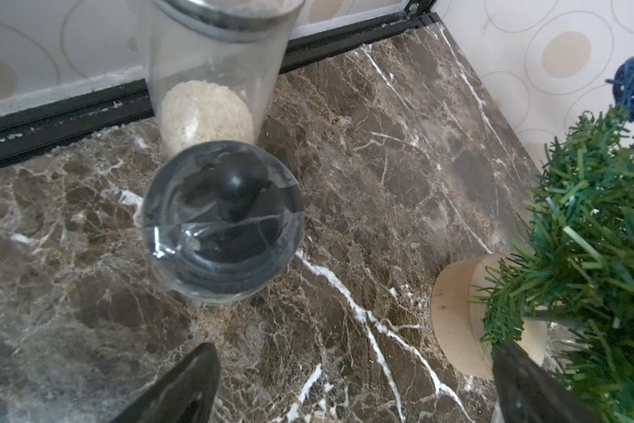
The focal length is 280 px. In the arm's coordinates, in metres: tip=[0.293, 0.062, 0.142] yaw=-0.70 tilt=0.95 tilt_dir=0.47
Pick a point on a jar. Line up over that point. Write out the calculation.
Jar: at (216, 63)
Going straight down, the gripper lands at: (269, 339)
Gap right in the image ≈ -0.060 m
Gap up in the image ≈ 0.107 m
Image right, in the arm's axes = (cos(yaw), sin(yaw)) = (cos(-0.70), sin(-0.70)) = (0.765, -0.644)
Image up, in the arm's axes = (-sin(yaw), cos(yaw)) = (0.644, 0.765)
Move = gap right · image right + gap up · image up = -0.060 · (0.765, -0.644) + 0.107 · (0.644, 0.765) = (0.023, 0.120) m
New position = tip + move = (0.293, 0.062) + (0.023, 0.120) = (0.316, 0.182) m
Length of the move = √(0.023² + 0.120²) = 0.122 m
Lined up before the move (within 0.02 m)? 0.122 ≥ 0.02, so no
